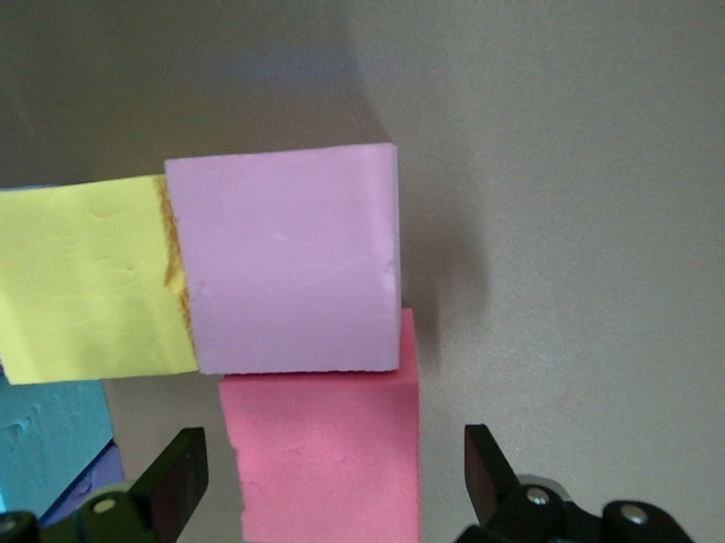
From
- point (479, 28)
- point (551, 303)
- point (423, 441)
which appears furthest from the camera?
point (423, 441)

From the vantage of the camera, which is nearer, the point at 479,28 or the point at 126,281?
the point at 126,281

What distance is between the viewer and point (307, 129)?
0.167 m

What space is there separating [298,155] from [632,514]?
0.112 meters

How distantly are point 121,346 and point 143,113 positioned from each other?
9.6cm

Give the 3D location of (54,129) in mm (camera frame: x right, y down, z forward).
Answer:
(-125, -58, 176)

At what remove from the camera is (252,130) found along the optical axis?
169mm

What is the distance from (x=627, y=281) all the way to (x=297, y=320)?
0.433 feet

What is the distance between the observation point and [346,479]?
0.135 meters

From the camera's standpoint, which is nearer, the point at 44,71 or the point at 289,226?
the point at 289,226

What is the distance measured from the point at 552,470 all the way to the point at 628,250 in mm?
102

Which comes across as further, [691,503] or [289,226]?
[691,503]

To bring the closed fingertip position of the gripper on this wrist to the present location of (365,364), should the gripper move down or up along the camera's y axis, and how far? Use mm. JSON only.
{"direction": "up", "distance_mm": 34}

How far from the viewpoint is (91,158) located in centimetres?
17.7

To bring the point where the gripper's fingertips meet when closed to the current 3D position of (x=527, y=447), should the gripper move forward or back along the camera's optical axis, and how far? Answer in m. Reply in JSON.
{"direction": "forward", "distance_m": 0.029}

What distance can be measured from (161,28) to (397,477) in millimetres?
179

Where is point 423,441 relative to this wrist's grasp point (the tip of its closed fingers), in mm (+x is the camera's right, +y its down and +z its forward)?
(37, 16, 33)

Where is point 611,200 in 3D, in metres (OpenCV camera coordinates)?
(0.092, -0.027, 0.164)

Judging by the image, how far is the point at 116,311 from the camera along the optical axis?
0.414 feet

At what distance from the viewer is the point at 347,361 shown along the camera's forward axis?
0.402 feet

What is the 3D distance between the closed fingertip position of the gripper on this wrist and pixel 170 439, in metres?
0.096

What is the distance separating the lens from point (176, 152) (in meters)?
0.173

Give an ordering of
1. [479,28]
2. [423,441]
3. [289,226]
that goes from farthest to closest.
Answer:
[423,441], [479,28], [289,226]

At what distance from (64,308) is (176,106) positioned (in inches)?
3.43

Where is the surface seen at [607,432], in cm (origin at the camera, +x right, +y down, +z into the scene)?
(10.5, 6.9, 18.8)

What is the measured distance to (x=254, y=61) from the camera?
0.162m

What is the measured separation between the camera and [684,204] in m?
0.162
